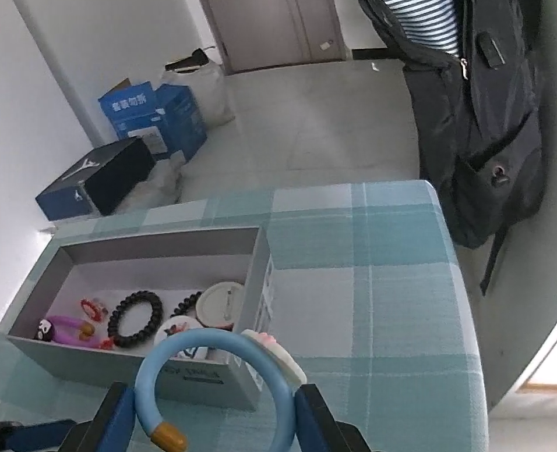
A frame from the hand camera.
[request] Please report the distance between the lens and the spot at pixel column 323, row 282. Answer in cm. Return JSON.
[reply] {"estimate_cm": 26}
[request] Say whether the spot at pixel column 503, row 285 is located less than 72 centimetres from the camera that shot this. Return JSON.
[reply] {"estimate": true}
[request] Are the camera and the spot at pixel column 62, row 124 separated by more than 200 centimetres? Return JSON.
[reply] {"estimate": false}
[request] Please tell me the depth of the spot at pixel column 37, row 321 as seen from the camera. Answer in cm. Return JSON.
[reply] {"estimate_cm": 23}
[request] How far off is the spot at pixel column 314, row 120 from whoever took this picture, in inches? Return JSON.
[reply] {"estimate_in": 59}
